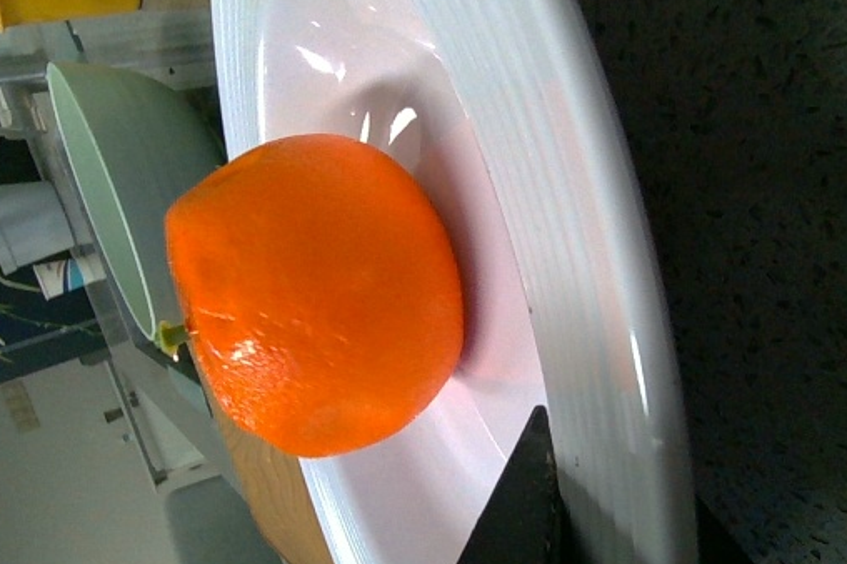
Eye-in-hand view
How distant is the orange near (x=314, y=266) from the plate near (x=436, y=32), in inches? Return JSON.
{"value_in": 2.4}
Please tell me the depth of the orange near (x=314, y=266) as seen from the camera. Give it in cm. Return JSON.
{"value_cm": 12.3}
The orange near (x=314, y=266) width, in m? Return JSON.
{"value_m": 0.053}
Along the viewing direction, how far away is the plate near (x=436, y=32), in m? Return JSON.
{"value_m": 0.075}
